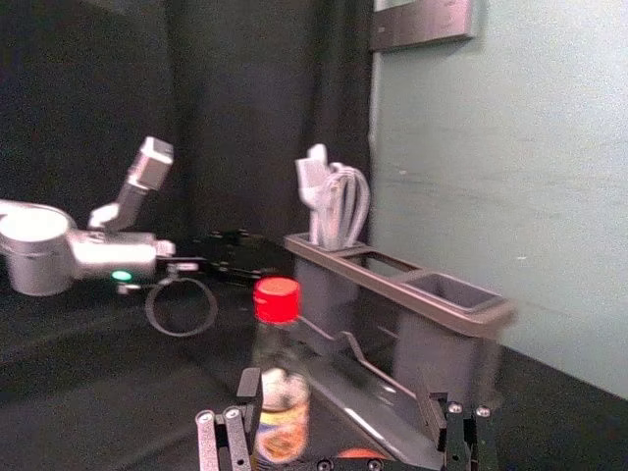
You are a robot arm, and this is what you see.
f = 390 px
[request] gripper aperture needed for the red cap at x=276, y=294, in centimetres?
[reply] 3
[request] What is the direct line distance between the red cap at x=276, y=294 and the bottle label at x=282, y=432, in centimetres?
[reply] 10
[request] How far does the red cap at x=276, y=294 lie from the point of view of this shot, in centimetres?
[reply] 25
